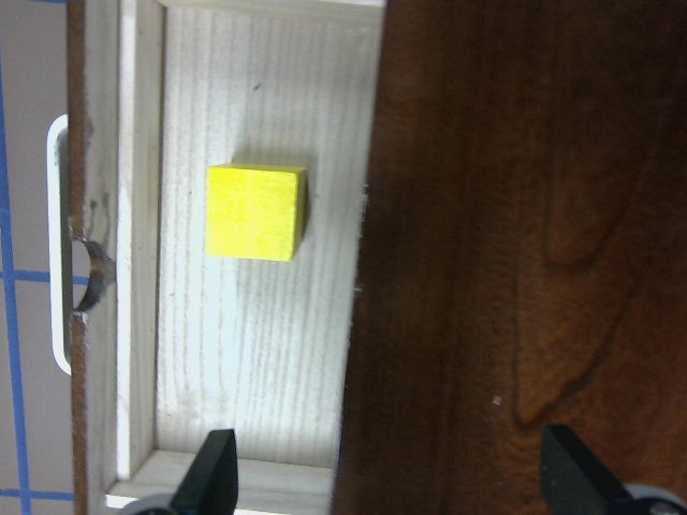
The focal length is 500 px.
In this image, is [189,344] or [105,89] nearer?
[105,89]

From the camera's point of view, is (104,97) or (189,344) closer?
(104,97)

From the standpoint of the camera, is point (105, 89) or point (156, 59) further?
point (156, 59)

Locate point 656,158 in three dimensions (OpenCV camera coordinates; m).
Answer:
(0.146, -0.048, 0.234)

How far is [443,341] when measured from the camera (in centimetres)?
25.3

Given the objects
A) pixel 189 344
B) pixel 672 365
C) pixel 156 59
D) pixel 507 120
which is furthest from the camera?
pixel 189 344

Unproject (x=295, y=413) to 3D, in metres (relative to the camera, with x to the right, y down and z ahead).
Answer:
(-0.037, 0.112, 0.360)

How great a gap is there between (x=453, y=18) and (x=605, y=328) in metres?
0.169

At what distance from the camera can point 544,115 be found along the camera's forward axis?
0.229 metres

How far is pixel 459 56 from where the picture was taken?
0.729 feet

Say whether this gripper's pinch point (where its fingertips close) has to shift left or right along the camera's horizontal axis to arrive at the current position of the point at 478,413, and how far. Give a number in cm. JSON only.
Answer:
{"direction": "right", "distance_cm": 5.7}

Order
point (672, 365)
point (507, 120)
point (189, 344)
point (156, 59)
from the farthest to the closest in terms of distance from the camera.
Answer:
1. point (189, 344)
2. point (156, 59)
3. point (672, 365)
4. point (507, 120)

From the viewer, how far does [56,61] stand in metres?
0.415

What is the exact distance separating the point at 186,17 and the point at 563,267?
0.843 ft

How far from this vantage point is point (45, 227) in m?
0.447

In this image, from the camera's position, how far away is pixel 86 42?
0.239m

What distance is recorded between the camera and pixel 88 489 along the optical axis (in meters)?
0.287

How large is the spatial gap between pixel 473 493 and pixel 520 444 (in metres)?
0.038

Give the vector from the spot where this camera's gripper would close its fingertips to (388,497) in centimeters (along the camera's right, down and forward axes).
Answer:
(1.1, 7.4, 11.4)

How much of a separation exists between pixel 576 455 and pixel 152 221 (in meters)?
0.277

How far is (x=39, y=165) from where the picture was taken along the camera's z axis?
43.5cm

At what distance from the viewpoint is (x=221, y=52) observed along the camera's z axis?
0.302 m

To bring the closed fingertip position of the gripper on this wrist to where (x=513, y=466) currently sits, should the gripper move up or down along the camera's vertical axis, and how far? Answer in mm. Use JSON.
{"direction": "down", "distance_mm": 56}

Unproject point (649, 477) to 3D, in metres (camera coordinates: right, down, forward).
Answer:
(0.169, 0.122, 0.276)

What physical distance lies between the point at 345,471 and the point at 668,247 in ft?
0.661

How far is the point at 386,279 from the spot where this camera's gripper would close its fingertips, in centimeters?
9.7

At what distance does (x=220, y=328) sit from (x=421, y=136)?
198 millimetres
